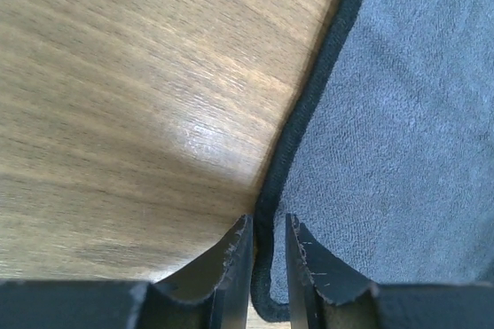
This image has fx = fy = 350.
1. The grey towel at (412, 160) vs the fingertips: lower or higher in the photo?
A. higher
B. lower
A
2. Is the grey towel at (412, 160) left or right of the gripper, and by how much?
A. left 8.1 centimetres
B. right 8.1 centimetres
B
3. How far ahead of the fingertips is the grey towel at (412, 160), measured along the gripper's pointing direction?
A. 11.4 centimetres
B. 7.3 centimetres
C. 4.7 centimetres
C
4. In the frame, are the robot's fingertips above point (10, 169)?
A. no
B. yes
A
